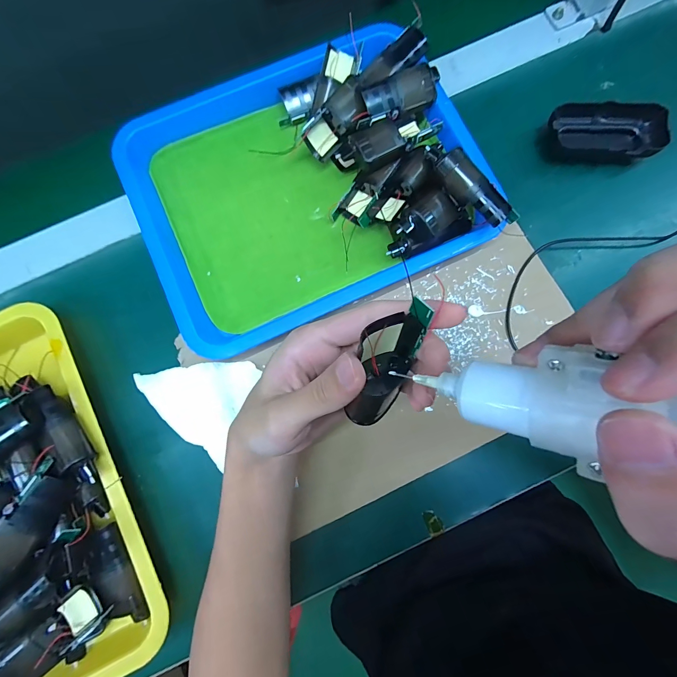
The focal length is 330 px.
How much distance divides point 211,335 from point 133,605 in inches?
9.33

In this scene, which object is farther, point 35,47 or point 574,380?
point 35,47

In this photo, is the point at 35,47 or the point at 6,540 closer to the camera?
the point at 6,540

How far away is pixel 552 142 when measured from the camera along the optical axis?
344 mm

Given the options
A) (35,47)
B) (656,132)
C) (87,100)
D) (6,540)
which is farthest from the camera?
(87,100)

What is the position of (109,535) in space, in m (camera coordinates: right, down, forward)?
(-0.195, 0.167, 0.277)

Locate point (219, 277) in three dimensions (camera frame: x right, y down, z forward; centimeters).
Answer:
(-12.2, -6.2, 33.3)

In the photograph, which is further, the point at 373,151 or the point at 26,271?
the point at 26,271

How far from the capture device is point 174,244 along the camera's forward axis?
32.7 centimetres

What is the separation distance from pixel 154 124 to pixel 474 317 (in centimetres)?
37.5

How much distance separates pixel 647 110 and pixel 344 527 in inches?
20.27

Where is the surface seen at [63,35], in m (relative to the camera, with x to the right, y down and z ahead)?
(-0.711, -0.782, 0.843)

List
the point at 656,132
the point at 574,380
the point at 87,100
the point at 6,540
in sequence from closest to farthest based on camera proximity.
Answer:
1. the point at 574,380
2. the point at 6,540
3. the point at 656,132
4. the point at 87,100

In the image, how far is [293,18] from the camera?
71.2cm

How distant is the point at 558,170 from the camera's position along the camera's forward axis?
0.373 metres

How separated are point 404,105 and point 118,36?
1.056 metres

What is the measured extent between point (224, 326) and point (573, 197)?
0.414 m

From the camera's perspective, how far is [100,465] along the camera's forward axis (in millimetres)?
282

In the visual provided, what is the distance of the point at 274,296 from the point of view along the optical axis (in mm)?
330

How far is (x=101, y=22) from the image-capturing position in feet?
2.811

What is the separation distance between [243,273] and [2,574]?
0.300m

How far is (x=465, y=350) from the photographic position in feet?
1.039

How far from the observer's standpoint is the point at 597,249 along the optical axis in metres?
0.336
